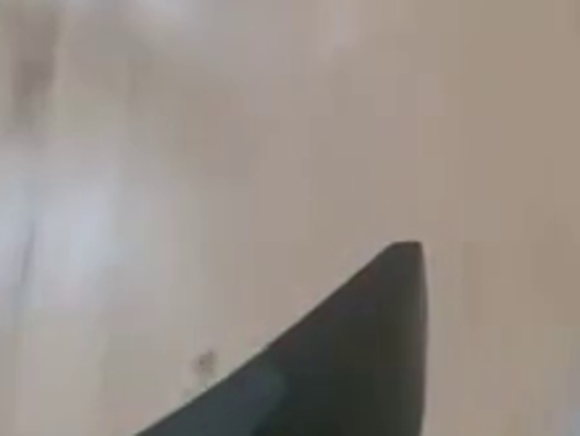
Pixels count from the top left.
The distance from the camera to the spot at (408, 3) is 0.278 m.
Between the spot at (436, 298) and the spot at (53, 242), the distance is 0.180 m.
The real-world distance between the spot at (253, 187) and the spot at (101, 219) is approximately 0.077 m.
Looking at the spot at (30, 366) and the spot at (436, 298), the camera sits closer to the spot at (436, 298).
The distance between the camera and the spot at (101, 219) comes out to 0.347 m.
